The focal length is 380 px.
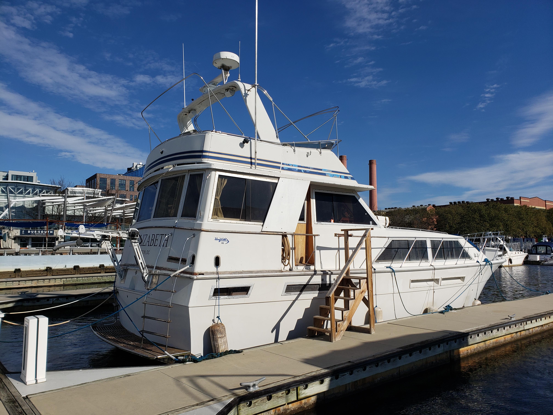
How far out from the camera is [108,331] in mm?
7820

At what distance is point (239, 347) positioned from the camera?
679 centimetres

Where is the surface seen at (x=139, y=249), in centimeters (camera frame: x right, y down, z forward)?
(-253, 78, 696)

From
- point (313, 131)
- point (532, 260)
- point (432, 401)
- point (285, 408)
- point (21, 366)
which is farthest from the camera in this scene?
point (532, 260)

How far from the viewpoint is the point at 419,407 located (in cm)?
598

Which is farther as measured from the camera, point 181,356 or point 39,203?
point 39,203

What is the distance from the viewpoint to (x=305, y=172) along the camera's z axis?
8375 mm

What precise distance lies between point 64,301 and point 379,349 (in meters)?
13.4

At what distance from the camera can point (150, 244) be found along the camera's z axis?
7.48 m

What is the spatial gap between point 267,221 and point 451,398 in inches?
175

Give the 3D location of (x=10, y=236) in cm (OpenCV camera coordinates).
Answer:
(-2232, 242, 3155)

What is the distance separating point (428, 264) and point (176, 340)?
7.03 m

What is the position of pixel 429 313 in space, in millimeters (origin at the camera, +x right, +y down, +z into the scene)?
(4065, 2817, 10008)

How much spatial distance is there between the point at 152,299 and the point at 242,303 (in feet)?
5.52

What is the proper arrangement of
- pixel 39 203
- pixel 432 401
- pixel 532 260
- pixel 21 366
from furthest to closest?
pixel 532 260, pixel 39 203, pixel 21 366, pixel 432 401

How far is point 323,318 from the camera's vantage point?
24.7 feet

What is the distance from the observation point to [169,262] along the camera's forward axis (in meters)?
6.84

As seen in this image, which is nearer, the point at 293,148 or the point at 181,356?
the point at 181,356

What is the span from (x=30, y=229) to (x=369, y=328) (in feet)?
102

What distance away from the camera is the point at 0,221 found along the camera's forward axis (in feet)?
80.2

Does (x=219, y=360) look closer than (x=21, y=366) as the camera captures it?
Yes

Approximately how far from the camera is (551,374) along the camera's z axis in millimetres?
7523

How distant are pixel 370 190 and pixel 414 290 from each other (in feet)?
9.77
